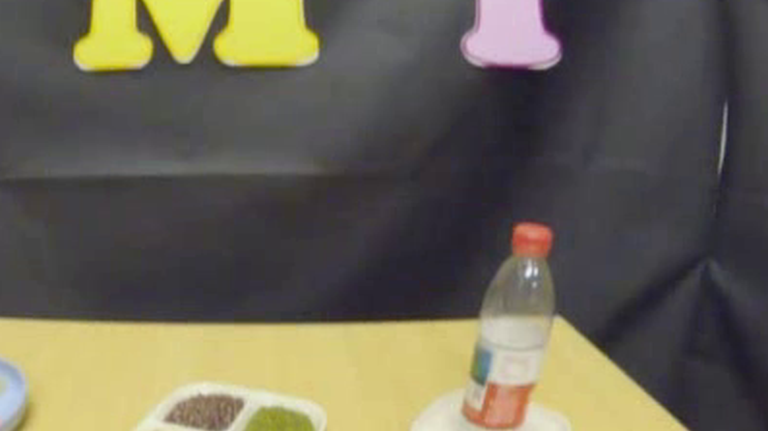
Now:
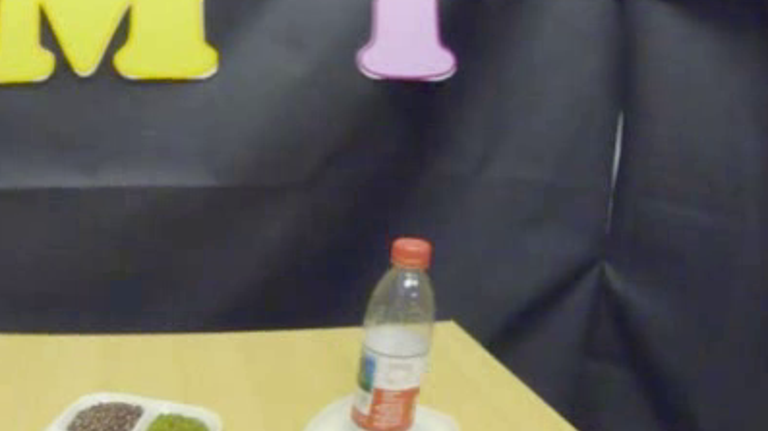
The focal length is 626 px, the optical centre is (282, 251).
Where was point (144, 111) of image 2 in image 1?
[245, 98]
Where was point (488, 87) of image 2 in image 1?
[593, 76]
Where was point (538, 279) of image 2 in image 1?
[643, 274]
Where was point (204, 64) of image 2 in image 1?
[305, 51]
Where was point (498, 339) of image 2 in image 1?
[604, 335]
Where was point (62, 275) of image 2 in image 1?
[163, 264]
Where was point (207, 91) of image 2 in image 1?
[309, 78]
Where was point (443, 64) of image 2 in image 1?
[548, 52]
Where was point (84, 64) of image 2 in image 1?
[183, 50]
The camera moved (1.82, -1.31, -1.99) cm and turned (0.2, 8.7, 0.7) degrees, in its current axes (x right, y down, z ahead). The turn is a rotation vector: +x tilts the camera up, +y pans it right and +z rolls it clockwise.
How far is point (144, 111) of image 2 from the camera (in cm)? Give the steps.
In image 1: (245, 98)
Lens distortion: too large to triangulate
Depth: about 87.2 cm
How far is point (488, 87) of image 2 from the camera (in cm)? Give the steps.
In image 1: (593, 76)
Lens distortion: too large to triangulate
Depth: about 98.2 cm
